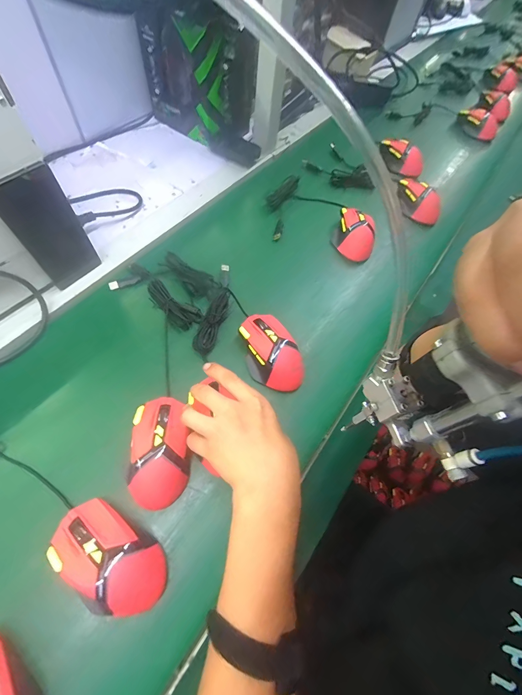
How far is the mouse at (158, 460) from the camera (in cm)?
35.1
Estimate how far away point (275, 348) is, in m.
0.389
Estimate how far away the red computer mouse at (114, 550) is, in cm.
30.3
